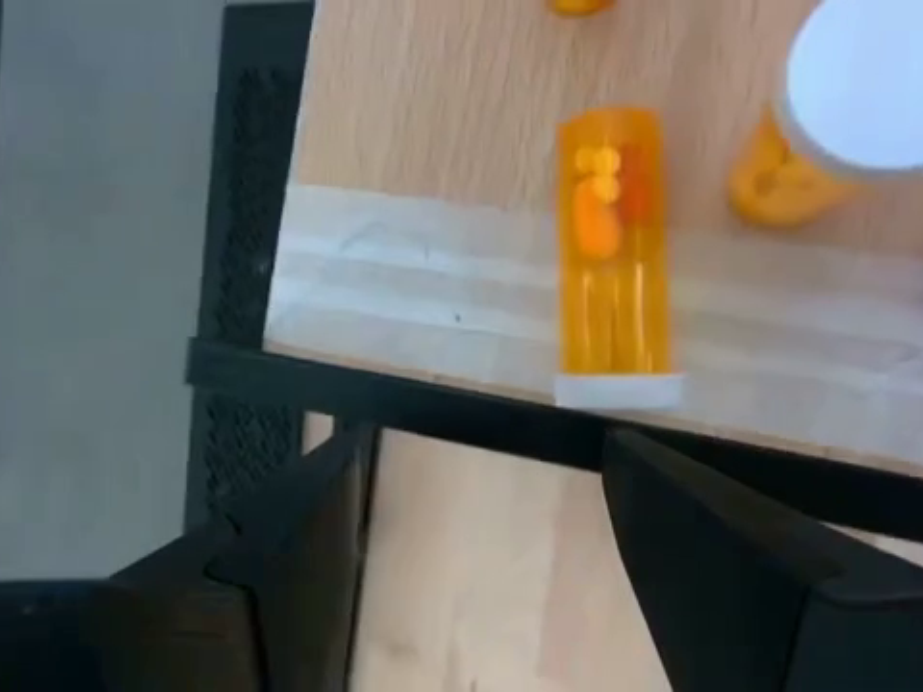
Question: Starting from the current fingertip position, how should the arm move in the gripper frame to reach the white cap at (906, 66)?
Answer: right: 0.05 meters; up: 0.06 meters; back: 0.01 meters

